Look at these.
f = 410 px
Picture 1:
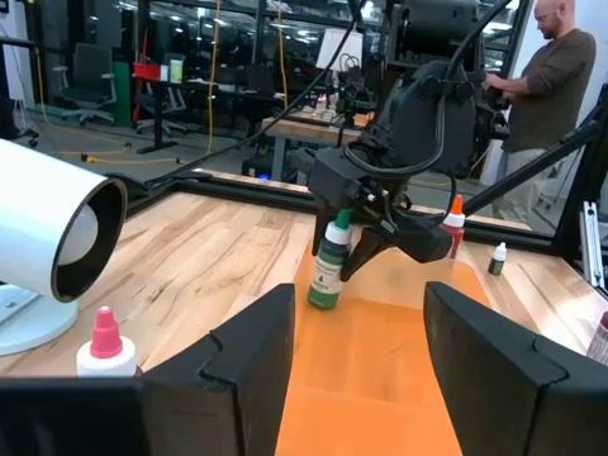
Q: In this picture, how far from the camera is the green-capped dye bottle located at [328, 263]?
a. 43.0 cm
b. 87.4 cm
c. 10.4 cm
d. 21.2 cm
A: a. 43.0 cm
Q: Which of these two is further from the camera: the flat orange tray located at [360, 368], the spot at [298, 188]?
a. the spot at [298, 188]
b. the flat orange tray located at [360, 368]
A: a. the spot at [298, 188]
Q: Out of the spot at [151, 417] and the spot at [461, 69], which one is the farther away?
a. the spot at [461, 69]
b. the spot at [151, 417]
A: a. the spot at [461, 69]
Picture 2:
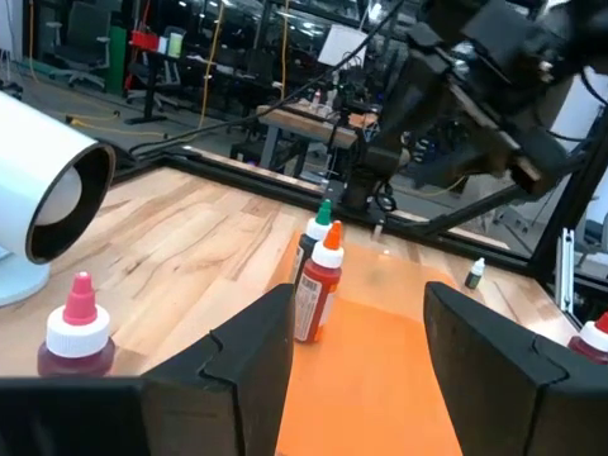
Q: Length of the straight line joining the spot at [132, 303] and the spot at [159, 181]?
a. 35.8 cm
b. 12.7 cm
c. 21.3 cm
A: a. 35.8 cm
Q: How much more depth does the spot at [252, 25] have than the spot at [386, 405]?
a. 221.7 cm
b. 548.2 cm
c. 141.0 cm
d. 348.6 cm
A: d. 348.6 cm
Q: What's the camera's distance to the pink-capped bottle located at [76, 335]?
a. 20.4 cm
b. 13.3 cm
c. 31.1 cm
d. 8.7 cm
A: a. 20.4 cm
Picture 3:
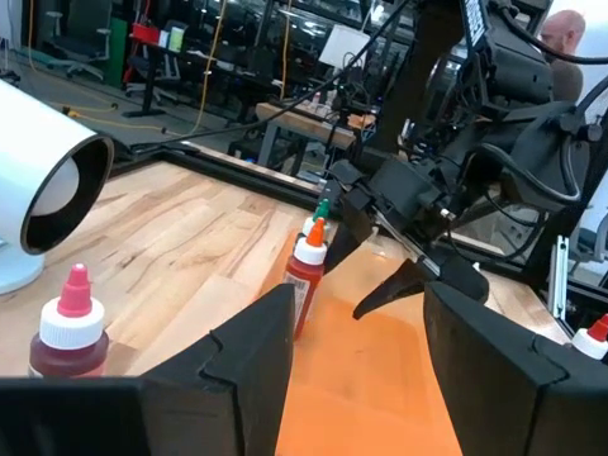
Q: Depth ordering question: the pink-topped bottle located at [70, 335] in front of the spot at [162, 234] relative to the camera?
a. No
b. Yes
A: b. Yes
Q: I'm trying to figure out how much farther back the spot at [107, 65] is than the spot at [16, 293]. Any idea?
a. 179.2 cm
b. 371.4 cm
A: b. 371.4 cm
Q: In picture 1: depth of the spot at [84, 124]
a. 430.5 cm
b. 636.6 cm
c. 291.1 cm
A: a. 430.5 cm
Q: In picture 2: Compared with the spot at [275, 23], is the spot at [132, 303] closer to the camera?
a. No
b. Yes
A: b. Yes
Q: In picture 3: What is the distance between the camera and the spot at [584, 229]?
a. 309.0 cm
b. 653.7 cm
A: a. 309.0 cm
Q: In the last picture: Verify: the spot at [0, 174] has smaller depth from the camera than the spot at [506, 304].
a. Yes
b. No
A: a. Yes
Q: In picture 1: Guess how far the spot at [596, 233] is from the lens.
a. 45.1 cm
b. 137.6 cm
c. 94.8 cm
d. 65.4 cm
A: d. 65.4 cm
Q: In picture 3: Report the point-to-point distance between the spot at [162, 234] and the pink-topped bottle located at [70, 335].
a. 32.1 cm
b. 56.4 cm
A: a. 32.1 cm
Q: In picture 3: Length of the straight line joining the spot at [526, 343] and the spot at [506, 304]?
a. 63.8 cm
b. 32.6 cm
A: a. 63.8 cm
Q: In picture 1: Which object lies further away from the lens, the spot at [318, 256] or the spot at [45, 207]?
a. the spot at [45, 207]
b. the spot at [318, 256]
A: b. the spot at [318, 256]
